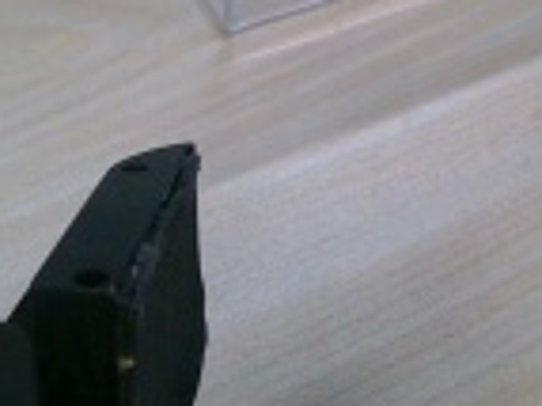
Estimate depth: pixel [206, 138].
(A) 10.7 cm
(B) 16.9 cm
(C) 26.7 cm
B
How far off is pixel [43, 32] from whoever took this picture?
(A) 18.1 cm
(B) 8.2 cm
A
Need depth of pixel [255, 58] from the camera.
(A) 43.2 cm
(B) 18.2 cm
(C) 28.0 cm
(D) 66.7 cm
B
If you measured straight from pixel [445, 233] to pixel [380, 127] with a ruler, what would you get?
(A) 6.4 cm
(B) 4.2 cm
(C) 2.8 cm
C
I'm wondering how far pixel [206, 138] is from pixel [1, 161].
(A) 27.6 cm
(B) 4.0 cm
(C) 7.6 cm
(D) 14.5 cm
B
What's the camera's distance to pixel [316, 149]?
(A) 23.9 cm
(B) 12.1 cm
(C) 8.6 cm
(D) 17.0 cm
D
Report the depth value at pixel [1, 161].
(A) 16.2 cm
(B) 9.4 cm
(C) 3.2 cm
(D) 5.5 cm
A
